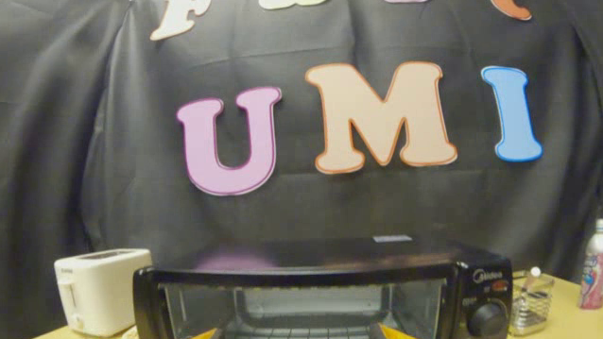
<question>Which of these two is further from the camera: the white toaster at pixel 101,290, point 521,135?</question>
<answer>point 521,135</answer>
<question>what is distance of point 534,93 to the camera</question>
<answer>67.1 cm</answer>
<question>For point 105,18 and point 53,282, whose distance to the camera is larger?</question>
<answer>point 105,18</answer>
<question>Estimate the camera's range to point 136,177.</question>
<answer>79.1 cm</answer>
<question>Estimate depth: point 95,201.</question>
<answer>77.6 cm</answer>
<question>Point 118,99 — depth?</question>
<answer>86.2 cm</answer>
